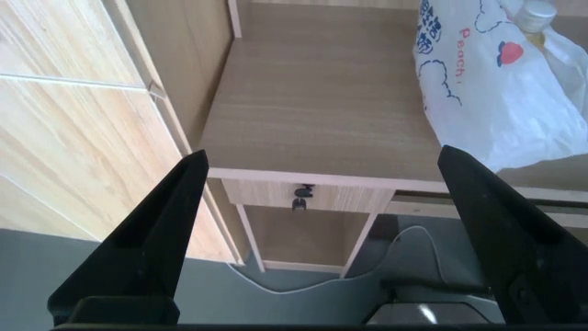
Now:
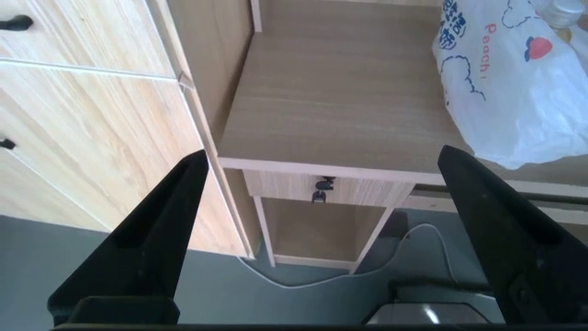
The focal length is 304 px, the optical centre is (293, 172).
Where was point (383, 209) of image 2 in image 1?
[367, 214]
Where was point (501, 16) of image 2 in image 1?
[474, 20]
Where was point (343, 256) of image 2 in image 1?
[332, 260]
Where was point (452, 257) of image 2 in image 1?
[442, 260]
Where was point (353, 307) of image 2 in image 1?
[343, 312]
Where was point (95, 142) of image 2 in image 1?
[71, 153]
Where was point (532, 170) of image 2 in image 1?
[510, 175]
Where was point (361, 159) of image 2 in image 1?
[339, 166]
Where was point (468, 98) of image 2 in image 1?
[444, 103]
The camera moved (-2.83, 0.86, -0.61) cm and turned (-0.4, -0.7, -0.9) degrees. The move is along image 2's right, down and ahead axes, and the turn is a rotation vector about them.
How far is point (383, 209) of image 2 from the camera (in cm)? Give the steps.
Match in image 1: (367, 214)
Lens distortion: small
Without the rotation = (367, 214) rotated by (0.4, 0.7, 0.9) degrees = (370, 213)
Shift in x = 370 − 383 = -13 px
Pixels from centre = 370 − 293 = 77 px
Depth = (focal length × move right − pixels from centre × move ahead) / shift = (304 × (-2.83) − 77 × (-0.61)) / (-13) = (-860.32 − (-46.97)) / (-13) = -813.35 / (-13) = 62.6 cm
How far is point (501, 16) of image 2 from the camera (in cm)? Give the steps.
Match in image 1: (474, 20)
Lens distortion: small
Without the rotation = (474, 20) rotated by (0.4, 0.7, 0.9) degrees = (482, 19)
Shift in x = 482 − 501 = -19 px
Pixels from centre = 482 − 293 = 189 px
Depth = (focal length × move right − pixels from centre × move ahead) / shift = (304 × (-2.83) − 189 × (-0.61)) / (-19) = (-860.32 − (-115.29)) / (-19) = -745.03 / (-19) = 39.2 cm
